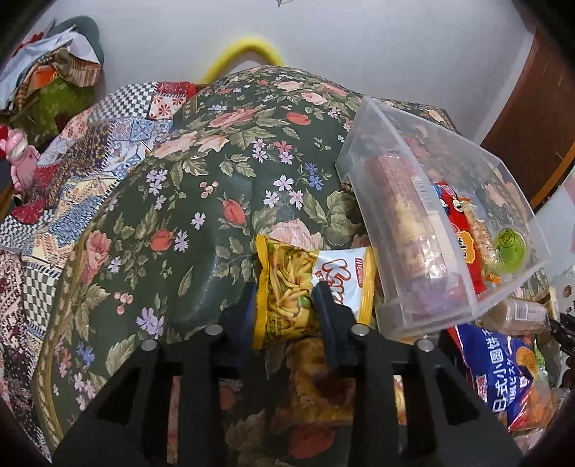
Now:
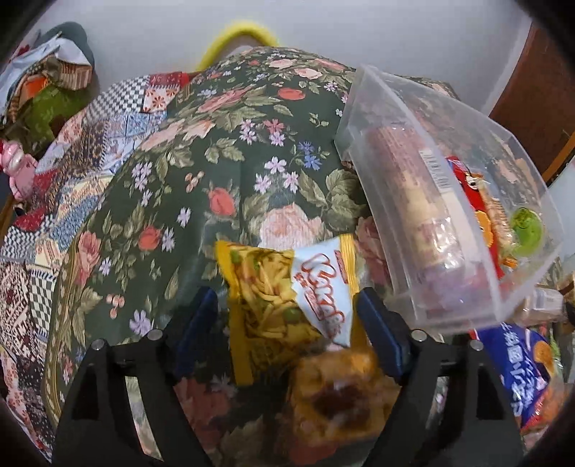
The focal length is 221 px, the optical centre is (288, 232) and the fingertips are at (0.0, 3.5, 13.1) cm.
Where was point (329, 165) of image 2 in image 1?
[330, 186]
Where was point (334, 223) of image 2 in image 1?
[332, 239]
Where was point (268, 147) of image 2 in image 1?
[278, 164]
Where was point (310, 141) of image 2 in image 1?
[315, 163]
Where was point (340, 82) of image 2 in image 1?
[343, 109]
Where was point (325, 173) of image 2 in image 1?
[326, 194]
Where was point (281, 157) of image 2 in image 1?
[289, 175]
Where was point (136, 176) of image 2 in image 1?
[150, 182]
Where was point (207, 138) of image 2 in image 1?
[221, 152]
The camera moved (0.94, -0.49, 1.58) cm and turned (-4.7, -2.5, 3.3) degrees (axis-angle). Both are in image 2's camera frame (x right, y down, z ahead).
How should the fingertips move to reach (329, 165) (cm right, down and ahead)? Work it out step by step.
Match in image 1: (330, 186)
Lens distortion: small
Corrected for the turn = (330, 186) rotated by (4.7, 2.5, -3.3) degrees = (338, 163)
Shift in x = 338 - 329 = 9 px, too small to triangulate
Estimated depth ~ 16.2 cm
Right of the camera ~ 3.1 cm
Down from the camera ~ -5.1 cm
Offset = (right, down, depth) - fingertips = (3.1, -5.1, 16.2) - (0.0, 3.5, 13.1) = (3.1, -8.6, 3.1) cm
Would the fingertips close on that exact spot? no
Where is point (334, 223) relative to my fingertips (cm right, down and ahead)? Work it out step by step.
Match in image 1: (332, 239)
Lens distortion: small
Corrected for the turn = (332, 239) rotated by (4.7, 2.5, -3.3) degrees = (342, 218)
Shift in x = 342 - 334 = 8 px, too small to triangulate
Estimated depth ~ 14.4 cm
Right of the camera = (x - centre x) * depth / focal length = (334 - 288) * 14.4 / 221 = 3.0 cm
Down from the camera = (y - centre y) * depth / focal length = (223 - 232) * 14.4 / 221 = -0.6 cm
Offset = (right, down, depth) - fingertips = (3.0, -0.6, 14.4) - (0.0, 3.5, 13.1) = (3.0, -4.1, 1.3) cm
Would the fingertips close on that exact spot? no
